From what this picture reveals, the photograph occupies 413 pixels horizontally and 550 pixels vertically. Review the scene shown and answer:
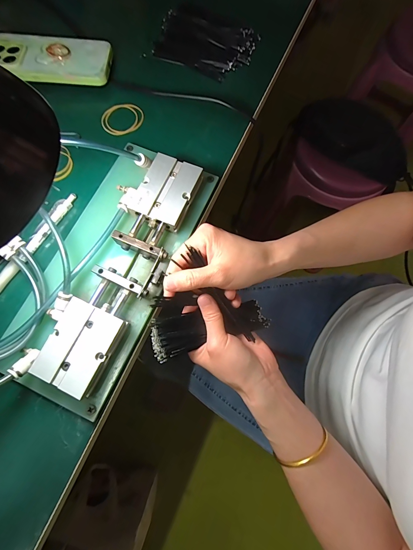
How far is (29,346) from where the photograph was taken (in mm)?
247

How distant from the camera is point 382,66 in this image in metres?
0.806

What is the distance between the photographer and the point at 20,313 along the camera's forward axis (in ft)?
0.823

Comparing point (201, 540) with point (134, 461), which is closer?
point (134, 461)

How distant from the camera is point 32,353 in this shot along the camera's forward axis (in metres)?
0.240

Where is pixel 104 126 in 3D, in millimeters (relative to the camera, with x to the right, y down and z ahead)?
(-129, -190, 337)

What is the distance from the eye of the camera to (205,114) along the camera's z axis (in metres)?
0.333

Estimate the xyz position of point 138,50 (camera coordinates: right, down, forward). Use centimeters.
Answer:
(-9.7, -31.8, 37.4)

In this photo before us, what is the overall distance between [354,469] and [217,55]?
0.518 meters

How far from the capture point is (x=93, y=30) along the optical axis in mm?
387

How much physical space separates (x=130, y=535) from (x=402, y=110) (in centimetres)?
177.8

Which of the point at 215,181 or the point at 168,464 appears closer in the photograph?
the point at 215,181

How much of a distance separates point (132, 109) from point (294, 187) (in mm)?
513

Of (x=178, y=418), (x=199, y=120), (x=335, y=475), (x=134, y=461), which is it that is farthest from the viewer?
(x=178, y=418)

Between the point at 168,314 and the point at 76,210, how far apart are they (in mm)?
165

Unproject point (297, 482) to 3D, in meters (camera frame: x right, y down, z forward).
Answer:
(0.086, 0.197, 0.251)

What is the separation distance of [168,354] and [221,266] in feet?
0.341

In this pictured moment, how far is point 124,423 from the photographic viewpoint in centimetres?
84.0

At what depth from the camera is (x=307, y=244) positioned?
10.50 inches

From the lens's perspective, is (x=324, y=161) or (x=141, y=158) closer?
(x=141, y=158)

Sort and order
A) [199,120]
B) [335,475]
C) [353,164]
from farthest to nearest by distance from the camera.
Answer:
1. [353,164]
2. [199,120]
3. [335,475]

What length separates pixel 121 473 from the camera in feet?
2.501

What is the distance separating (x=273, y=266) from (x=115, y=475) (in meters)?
0.805
